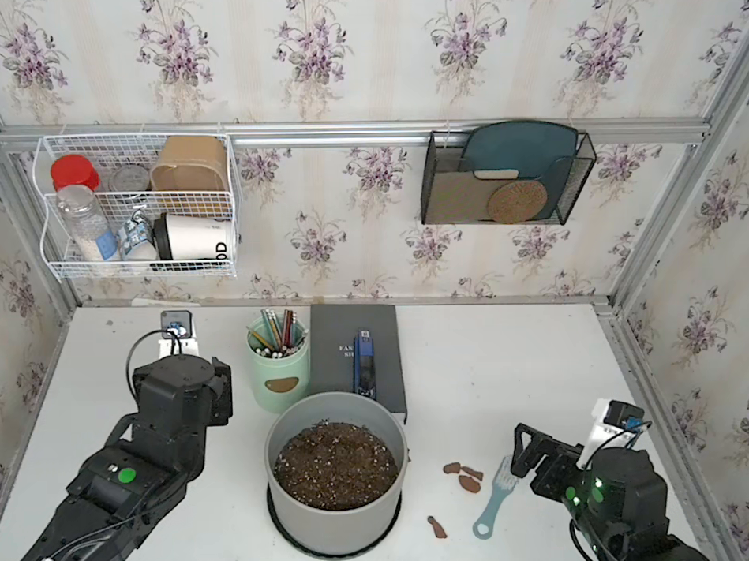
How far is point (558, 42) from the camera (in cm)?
88.8
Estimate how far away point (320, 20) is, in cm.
86.5
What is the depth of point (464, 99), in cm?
95.6
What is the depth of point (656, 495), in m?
0.552
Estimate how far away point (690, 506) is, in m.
0.957
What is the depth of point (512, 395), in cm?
107.7
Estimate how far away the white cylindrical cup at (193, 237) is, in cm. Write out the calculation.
Edges: (150, 237), (236, 237)
True size ≈ 13.7 cm
Size in the image = 236 − 150 = 86 px
Focal length ≈ 580 px
Distance from the camera = focal length × true size / size in the image = 580 × 13.7 / 86 = 92.4 cm
